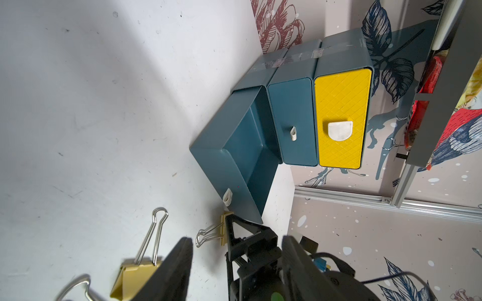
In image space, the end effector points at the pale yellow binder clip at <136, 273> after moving down.
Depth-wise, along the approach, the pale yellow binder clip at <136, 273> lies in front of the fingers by four centimetres.
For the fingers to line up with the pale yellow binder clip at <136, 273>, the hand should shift eleven centimetres to the left.
